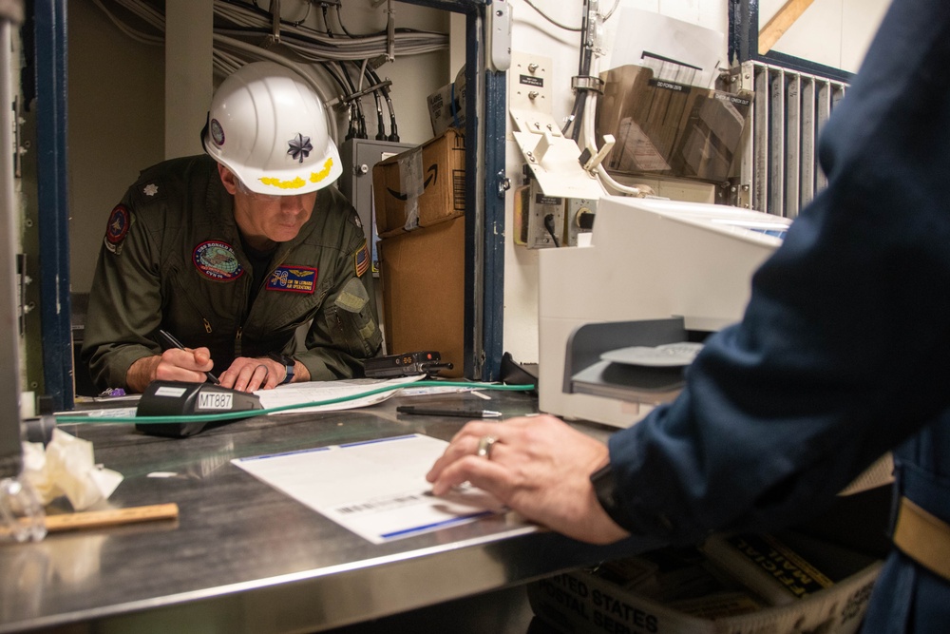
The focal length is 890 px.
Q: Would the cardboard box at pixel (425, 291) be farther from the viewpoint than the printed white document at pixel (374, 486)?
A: yep
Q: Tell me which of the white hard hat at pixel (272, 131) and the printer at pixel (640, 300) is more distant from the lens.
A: The more distant is the white hard hat.
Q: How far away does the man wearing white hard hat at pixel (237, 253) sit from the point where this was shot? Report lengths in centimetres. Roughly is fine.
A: 176 cm.
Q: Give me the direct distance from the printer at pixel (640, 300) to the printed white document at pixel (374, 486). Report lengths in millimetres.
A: Roughly 385 mm.
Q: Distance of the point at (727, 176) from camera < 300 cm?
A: yep
